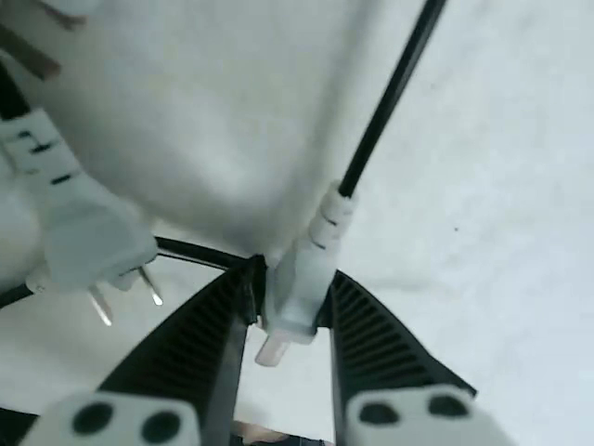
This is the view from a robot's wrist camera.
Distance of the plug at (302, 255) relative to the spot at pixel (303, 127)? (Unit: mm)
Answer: Roughly 32 mm.
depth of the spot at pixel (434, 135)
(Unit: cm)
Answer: Roughly 9.7 cm.
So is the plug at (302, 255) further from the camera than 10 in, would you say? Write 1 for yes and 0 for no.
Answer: 0
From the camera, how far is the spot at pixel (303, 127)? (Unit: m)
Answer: Roughly 0.098 m.
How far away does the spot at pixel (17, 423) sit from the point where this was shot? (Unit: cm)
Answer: Roughly 22.5 cm.
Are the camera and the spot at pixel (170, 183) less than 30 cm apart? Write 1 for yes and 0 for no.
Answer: 1
